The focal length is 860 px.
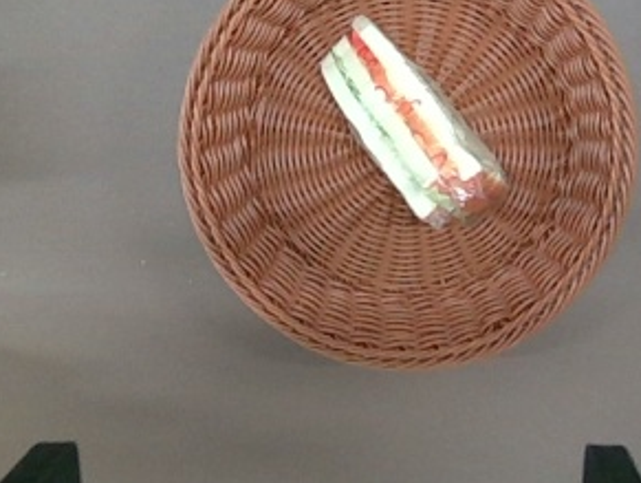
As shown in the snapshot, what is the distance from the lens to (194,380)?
0.654m

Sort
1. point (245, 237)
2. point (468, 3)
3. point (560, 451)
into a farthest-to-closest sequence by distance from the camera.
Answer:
point (560, 451) → point (245, 237) → point (468, 3)

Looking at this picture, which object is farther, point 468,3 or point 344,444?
point 344,444

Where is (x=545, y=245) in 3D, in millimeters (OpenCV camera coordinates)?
(154, 3, 574)

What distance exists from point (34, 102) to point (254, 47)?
0.557 ft

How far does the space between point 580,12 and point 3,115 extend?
40.4 centimetres

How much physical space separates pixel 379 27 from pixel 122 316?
28.3cm

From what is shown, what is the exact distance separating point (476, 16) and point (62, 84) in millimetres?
293

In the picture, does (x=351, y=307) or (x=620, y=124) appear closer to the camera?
(x=620, y=124)

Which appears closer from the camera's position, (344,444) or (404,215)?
(404,215)

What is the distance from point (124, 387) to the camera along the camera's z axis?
2.167 ft

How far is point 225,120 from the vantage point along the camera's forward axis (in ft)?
1.886

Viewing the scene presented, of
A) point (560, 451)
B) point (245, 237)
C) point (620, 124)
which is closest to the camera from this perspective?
point (620, 124)

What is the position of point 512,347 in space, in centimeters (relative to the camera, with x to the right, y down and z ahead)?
(14.1, 7.7, 62.2)

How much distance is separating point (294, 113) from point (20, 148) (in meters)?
0.199

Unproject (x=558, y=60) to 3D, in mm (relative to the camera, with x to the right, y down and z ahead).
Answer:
(158, -119, 547)

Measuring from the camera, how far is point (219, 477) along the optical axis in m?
0.670

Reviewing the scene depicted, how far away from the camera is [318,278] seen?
1.990ft

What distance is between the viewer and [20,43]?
60.9 centimetres

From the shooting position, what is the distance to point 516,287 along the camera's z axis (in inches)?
22.74

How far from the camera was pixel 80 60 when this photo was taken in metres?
0.607

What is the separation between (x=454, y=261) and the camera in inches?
23.58

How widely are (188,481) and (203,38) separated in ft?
1.108
